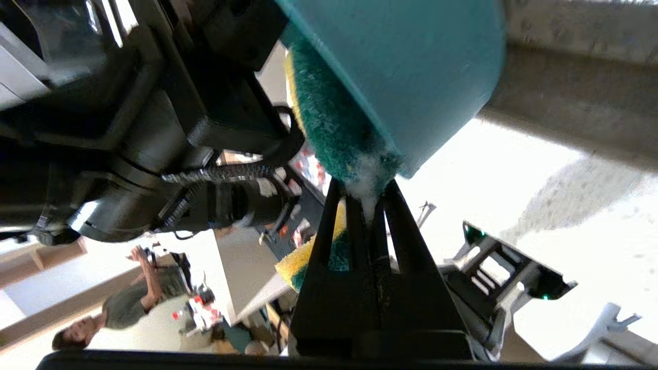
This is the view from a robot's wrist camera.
If I'm looking through this camera, how far away is pixel 431,194? Tell me briefly.
31.0 centimetres or so.
Compared with pixel 618,344, is pixel 582,339 closer to the camera? (Y/N)
Y
camera to pixel 261,278 distance pls
Tell me briefly.
Around 171.8 centimetres.
